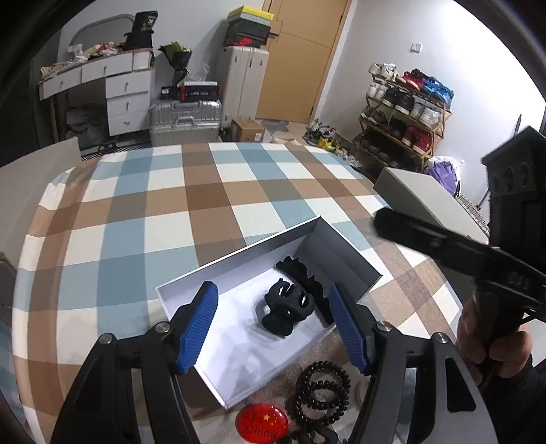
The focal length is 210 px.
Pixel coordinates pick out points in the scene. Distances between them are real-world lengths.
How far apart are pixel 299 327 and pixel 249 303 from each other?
57 mm

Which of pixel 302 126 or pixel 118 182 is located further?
pixel 302 126

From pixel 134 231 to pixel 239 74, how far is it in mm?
1448

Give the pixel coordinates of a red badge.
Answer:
(262, 424)

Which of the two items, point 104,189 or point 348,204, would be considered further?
point 348,204

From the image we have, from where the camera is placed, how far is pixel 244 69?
3.744 ft

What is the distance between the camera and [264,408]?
0.429 ft

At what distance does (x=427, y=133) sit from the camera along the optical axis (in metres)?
1.01

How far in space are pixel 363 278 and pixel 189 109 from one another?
4.342ft

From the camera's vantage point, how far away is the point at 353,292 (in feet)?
0.72

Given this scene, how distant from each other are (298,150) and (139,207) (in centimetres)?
40.4

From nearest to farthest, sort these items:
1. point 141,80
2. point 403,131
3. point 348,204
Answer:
point 348,204, point 141,80, point 403,131

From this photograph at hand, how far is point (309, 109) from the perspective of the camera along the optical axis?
2.13 metres

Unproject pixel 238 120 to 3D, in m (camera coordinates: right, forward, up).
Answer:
(-0.257, 1.380, 0.836)

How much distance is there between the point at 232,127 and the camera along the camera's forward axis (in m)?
1.40

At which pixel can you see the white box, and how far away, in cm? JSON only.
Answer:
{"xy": [239, 355], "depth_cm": 16.7}

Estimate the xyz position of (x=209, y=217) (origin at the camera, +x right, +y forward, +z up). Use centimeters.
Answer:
(-8.8, 28.0, 2.2)

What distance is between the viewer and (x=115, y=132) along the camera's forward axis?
108.4 cm

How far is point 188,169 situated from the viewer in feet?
1.15
